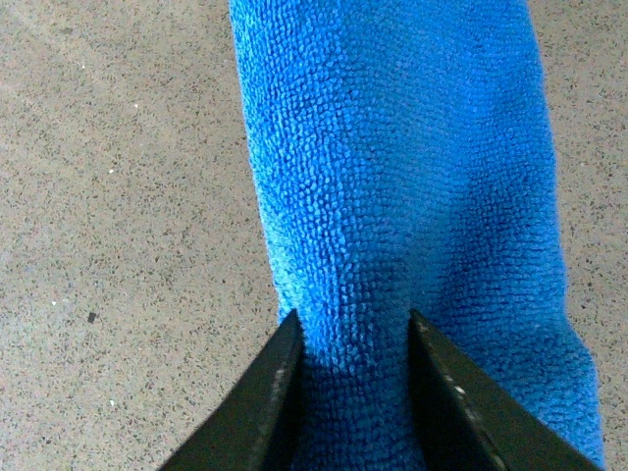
Question: Seen from the camera, which is farther off, the speckled grey desktop seen at (118,196) or the towel seen at (402,167)?
Answer: The speckled grey desktop

Question: Seen from the camera, which is farther off, the surface at (288,167) or the surface at (75,392)?
Answer: The surface at (75,392)

Question: Seen from the camera, which is farther off, the surface at (556,29) or the surface at (353,287)?
Answer: The surface at (556,29)

Question: Seen from the camera, which is farther off, the surface at (429,247) or the surface at (240,349)?
Answer: The surface at (240,349)

Question: Depth of the surface at (427,393) from the viewer?
Answer: 79 mm

Question: Any idea how far the surface at (353,287) is from the surface at (75,392)?
Answer: 280 mm

